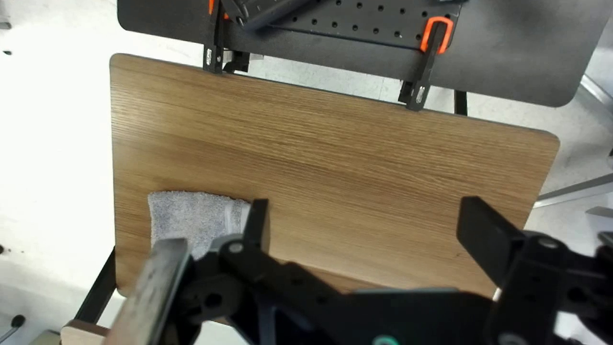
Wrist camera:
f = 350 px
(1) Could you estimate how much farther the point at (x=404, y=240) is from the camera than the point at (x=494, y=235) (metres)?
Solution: 0.383 m.
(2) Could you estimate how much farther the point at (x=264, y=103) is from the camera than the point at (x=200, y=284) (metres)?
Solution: 0.385 m.
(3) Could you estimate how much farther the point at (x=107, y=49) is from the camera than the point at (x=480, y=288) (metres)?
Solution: 0.731 m.
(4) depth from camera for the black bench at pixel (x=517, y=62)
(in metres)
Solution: 0.411 m.
